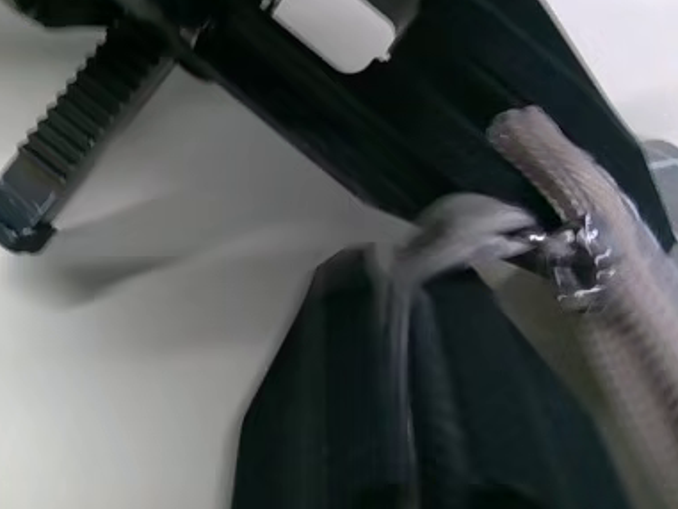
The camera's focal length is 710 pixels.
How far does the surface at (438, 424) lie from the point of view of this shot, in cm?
6.3 centimeters
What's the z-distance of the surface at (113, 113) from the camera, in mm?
105 millimeters
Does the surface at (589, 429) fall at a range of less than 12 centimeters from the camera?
yep
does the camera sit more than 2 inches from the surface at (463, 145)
yep
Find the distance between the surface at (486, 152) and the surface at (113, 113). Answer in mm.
56 millimeters
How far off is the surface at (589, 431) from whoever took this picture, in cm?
6.4 centimeters
